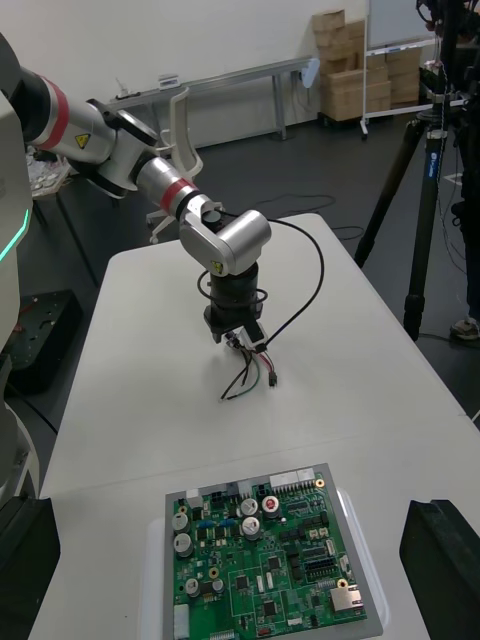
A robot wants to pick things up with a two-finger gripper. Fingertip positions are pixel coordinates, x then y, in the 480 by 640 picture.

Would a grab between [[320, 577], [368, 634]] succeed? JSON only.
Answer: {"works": true}

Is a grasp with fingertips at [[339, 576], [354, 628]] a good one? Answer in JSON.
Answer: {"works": true}

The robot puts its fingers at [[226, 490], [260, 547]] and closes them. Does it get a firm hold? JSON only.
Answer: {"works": false, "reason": "blocked"}

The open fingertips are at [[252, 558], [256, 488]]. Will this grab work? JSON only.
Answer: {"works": true}

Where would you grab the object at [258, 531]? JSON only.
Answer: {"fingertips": [[231, 494], [274, 551]]}

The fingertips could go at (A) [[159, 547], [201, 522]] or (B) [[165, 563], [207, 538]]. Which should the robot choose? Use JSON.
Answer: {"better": "B", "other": "slips"}

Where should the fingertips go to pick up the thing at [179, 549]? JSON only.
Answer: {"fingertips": [[171, 554], [199, 539]]}

